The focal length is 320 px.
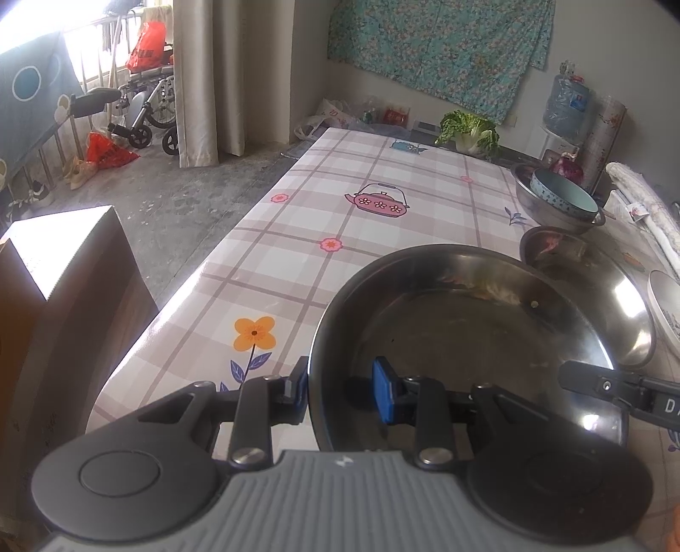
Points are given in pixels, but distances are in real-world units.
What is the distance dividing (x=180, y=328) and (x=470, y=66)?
2163mm

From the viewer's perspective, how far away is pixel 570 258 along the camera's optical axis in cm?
30.9

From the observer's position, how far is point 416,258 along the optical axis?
0.617 ft

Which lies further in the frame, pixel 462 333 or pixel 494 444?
pixel 462 333

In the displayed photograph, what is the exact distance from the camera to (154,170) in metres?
1.411

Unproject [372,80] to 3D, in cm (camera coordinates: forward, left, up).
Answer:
(177.3, -20.3, 137.9)

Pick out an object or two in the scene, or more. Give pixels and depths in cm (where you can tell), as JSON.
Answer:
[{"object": "table", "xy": [340, 221], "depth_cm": 33.2}, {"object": "wide steel plate", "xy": [459, 340], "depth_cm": 18.3}, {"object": "cabbage", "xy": [468, 132], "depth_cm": 61.7}, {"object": "cardboard box", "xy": [55, 289]}]

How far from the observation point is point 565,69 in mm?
1231

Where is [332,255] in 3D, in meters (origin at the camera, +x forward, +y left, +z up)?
(0.292, 0.009, 0.030)

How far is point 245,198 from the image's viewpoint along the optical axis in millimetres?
1233

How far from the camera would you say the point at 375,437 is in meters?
0.138

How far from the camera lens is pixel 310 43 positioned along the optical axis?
1.414 meters

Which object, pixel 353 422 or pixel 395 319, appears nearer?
pixel 353 422

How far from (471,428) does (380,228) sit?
0.269m

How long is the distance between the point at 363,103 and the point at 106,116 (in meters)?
1.759

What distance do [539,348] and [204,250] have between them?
1.037 meters

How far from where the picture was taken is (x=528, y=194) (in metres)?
0.362
